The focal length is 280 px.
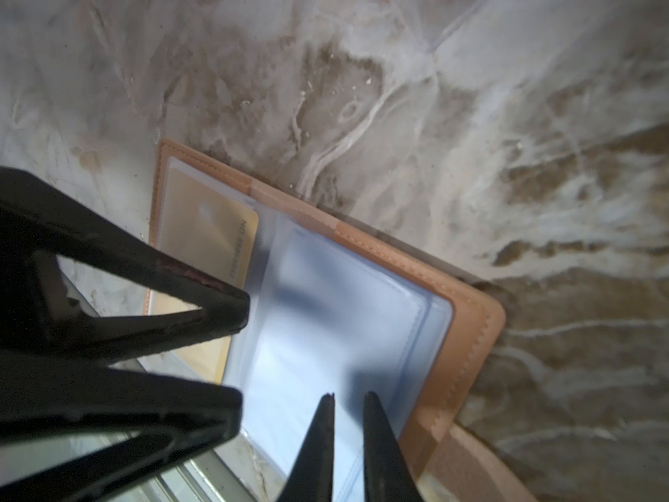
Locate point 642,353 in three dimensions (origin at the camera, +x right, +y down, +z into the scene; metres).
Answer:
(0.075, 0.023, 0.064)

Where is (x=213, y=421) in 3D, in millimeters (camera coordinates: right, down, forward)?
(-29, 39, 70)

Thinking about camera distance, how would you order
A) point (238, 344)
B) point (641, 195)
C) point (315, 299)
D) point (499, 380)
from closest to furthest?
point (641, 195), point (499, 380), point (315, 299), point (238, 344)

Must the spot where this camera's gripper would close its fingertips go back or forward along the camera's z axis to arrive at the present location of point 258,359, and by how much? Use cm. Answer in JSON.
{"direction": "forward", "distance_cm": 3.0}

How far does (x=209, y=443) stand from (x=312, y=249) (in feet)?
0.197

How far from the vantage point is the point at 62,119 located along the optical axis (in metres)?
0.210

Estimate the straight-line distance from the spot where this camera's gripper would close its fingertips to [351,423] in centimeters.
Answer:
1.2

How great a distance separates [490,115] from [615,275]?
0.049m

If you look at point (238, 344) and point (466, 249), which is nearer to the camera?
point (466, 249)

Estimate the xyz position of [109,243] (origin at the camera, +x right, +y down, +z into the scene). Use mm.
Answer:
(-66, -2, 87)

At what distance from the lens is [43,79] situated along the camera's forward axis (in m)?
0.218

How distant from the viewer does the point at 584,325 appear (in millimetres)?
69

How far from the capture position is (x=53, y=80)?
209 millimetres

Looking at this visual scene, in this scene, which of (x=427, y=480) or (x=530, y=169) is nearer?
(x=530, y=169)

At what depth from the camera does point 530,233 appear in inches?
2.86

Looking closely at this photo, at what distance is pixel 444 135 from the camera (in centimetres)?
8.1

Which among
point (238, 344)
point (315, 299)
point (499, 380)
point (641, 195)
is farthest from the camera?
point (238, 344)

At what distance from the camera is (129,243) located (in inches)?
3.59

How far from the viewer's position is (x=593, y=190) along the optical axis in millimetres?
65

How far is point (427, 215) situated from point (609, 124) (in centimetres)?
4.6

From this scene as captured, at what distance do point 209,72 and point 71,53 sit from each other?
0.137 metres

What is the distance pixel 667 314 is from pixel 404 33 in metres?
0.097

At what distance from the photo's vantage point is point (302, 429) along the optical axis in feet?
0.382

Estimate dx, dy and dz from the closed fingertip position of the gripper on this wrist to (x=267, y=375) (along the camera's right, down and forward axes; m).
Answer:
(-0.033, 0.000, 0.028)

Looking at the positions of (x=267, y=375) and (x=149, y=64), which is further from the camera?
(x=149, y=64)

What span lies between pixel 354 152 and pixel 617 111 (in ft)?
0.225

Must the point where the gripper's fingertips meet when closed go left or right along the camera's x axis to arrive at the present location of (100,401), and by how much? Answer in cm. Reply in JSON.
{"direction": "left", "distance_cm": 4.9}
